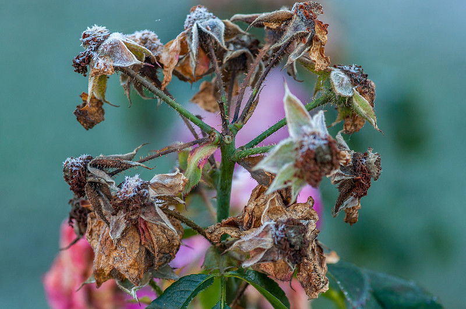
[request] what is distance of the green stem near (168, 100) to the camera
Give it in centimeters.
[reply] Looks like 24.0 cm.
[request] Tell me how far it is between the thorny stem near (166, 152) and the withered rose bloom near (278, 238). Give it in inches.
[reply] 2.0 in
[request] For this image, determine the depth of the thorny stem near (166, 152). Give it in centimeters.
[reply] 23.2 cm.
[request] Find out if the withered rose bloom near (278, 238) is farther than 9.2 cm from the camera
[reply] Yes.
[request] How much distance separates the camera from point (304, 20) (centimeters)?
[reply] Roughly 24.5 cm.
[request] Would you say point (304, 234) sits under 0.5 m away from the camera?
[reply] Yes.
